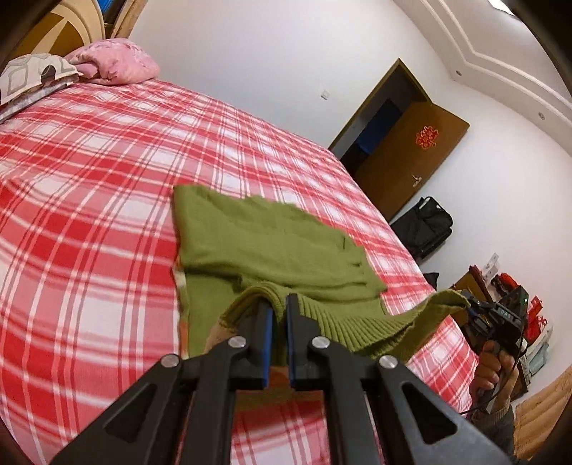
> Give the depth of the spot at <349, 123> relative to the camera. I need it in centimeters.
213.7 cm
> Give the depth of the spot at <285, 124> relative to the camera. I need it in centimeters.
198.7 cm
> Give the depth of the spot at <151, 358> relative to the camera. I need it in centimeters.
15.1 cm
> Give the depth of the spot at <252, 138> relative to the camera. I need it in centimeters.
74.4 cm
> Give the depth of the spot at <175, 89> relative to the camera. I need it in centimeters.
79.4 cm
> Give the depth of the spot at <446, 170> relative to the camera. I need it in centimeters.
182.0 cm
